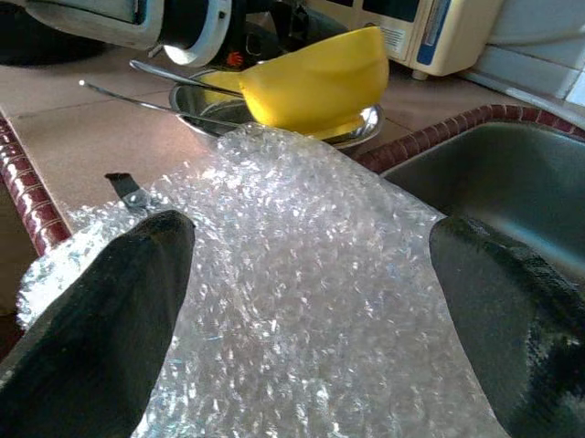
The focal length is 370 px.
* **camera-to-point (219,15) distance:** 0.212 meters
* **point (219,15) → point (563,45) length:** 0.442 meters
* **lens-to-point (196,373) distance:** 0.118 meters
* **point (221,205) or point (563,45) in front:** point (221,205)
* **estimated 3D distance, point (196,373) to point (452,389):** 0.082 meters
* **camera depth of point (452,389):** 0.113 meters
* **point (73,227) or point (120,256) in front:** point (120,256)
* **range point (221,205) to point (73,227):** 0.088 meters
